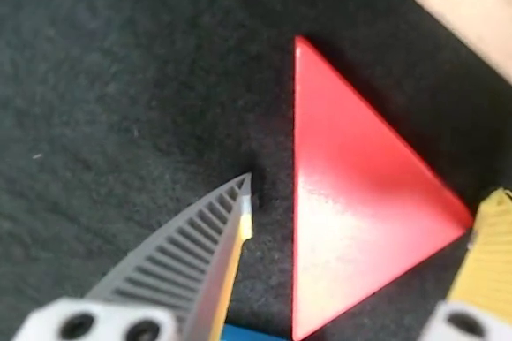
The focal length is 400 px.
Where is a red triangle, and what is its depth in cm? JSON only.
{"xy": [352, 208], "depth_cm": 10.4}
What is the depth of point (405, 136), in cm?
9.9
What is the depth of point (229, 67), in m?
0.093
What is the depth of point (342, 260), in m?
0.111
